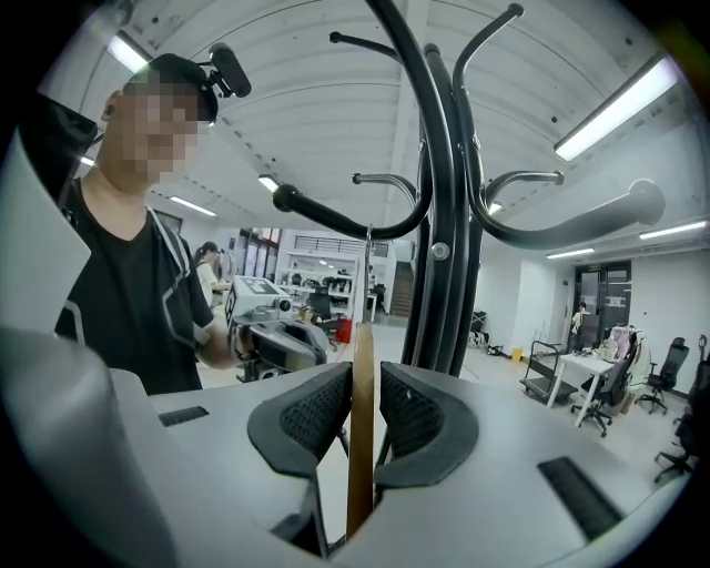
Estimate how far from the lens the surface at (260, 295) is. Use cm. The surface at (260, 295) has a depth from the camera of 21.0 centimetres.
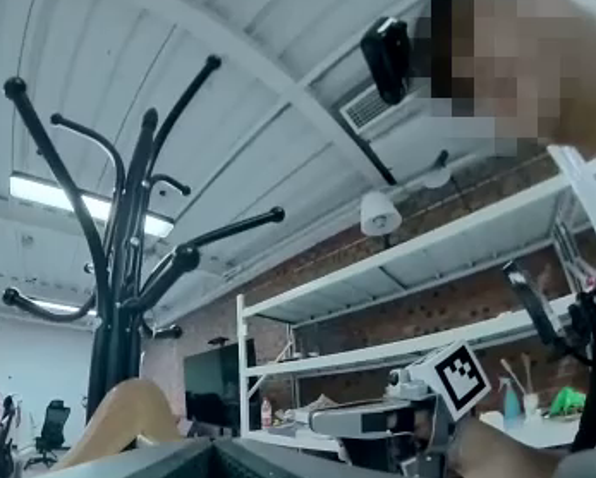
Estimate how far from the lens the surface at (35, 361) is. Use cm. The surface at (35, 361) has a depth from the camera of 264.2 centimetres.
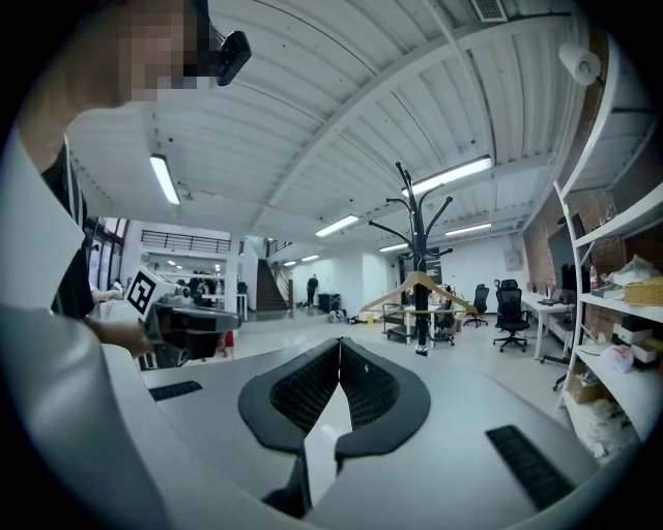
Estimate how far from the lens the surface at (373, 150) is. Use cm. The surface at (373, 150) has a depth from the camera of 169.5 centimetres.
